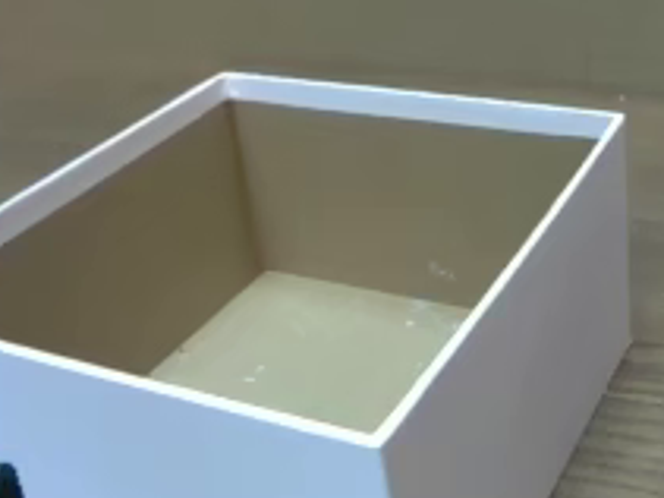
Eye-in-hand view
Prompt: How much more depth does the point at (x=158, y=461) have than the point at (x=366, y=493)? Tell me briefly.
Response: Just about 1.6 inches.

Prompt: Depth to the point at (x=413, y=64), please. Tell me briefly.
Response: Close to 28.1 inches.

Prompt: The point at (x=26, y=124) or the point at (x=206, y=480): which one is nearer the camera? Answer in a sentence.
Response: The point at (x=206, y=480) sits closer.

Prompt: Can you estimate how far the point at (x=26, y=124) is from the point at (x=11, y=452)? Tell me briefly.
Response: Somewhere around 17.2 inches.

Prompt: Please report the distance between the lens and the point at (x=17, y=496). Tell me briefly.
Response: About 4.1 inches from the camera.

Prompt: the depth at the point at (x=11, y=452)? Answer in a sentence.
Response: The point at (x=11, y=452) sits about 13.1 inches away.

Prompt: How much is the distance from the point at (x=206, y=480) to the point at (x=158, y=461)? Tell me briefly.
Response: Looks like 0.6 inches.

